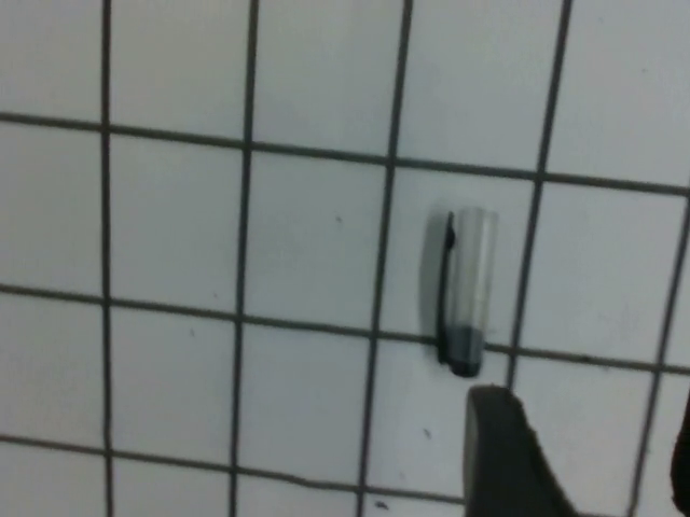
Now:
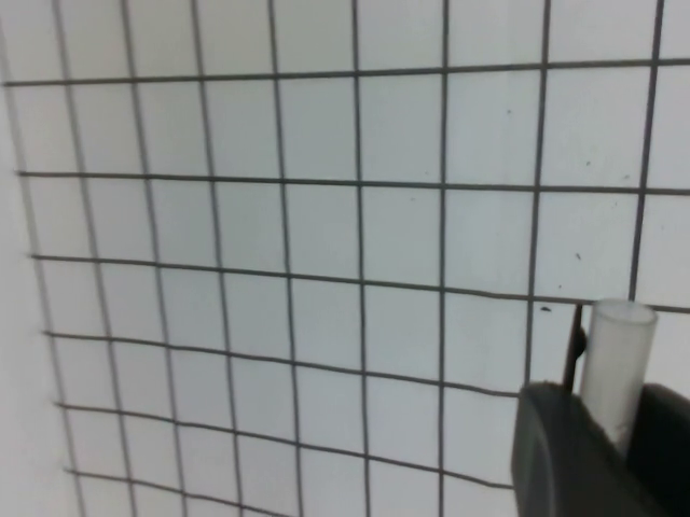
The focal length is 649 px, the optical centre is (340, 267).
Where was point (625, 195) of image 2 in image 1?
[493, 354]
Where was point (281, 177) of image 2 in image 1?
out of view
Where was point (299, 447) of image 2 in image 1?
out of view
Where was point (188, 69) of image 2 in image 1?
out of view
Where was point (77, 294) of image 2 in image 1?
out of view
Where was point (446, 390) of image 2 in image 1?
out of view
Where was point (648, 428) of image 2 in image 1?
on the gripper
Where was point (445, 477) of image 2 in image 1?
out of view
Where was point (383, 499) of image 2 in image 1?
out of view
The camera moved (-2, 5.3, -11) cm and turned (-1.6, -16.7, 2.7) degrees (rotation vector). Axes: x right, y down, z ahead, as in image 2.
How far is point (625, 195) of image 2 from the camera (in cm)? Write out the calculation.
In image 1: (493, 354)
Lens distortion: small
With the camera's turn undone = (493, 354) rotated by (1.6, 16.7, -2.7) degrees = (717, 332)
Parallax in y = 332 - 195 = 137 px
Pixels from centre = 332 - 267 = 65 px
Depth = (focal length × move down - pixels from centre × move ahead) / parallax = (649 × 5.3 - 65 × (-11)) / 137 = (3439.7 - (-715)) / 137 = 4154.7 / 137 = 30.3 cm
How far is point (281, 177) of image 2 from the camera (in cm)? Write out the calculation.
In image 1: out of view, so can't triangulate
Estimated depth ≈ 37.9 cm
